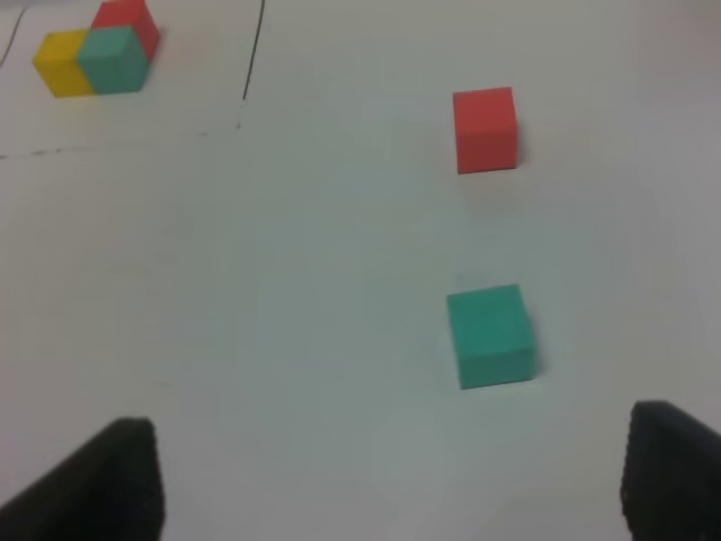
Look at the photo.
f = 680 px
the teal block at <489, 335> distance from fingertips = 254 mm.
the red block at <484, 129> distance from fingertips = 365 mm.
